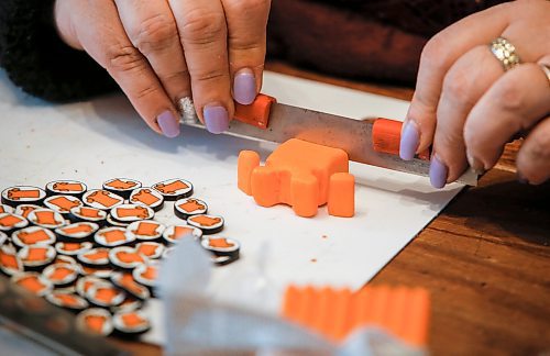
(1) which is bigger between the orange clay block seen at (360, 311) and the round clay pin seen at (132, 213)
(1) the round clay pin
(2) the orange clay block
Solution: 2
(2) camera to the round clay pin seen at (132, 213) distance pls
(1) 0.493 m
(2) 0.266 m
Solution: 1
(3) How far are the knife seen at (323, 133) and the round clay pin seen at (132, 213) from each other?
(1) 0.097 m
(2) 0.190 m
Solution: 1
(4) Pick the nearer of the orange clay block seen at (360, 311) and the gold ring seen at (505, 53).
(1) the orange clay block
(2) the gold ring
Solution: 1
